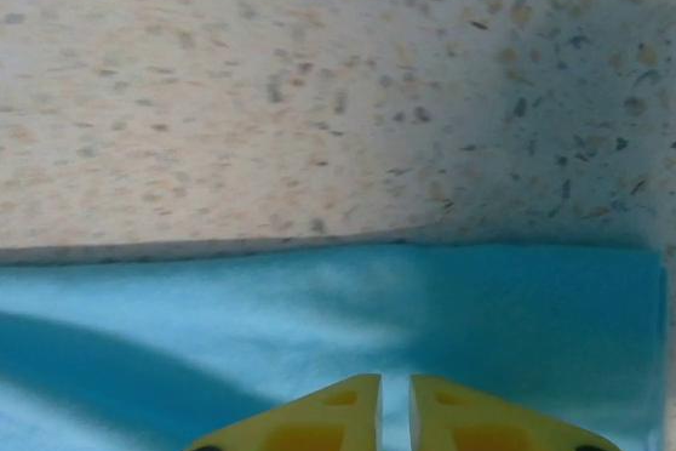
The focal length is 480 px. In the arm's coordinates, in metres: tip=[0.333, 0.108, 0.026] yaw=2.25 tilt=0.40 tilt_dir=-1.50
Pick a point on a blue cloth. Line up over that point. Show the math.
Blue cloth: at (362, 300)
Spot straight below the gripper: (413, 365)
Error right in the image ≈ -0.011 m
Error up in the image ≈ 0.014 m
Image right, in the arm's axes = (cos(yaw), sin(yaw)) = (cos(2.25), sin(2.25)) = (-0.628, 0.778)
Image up, in the arm's axes = (-sin(yaw), cos(yaw)) = (-0.778, -0.628)
Move = error right × image right + error up × image up = -0.011 × (-0.628, 0.778) + 0.014 × (-0.778, -0.628) = (-0.004, -0.017) m
New position = tip + move = (0.333, 0.108) + (-0.004, -0.017) = (0.329, 0.091) m
Length of the move = √((-0.004)² + (-0.017)²) = 0.017 m
Lined up to begin with (within 0.02 m)? 0.017 < 0.02, so yes
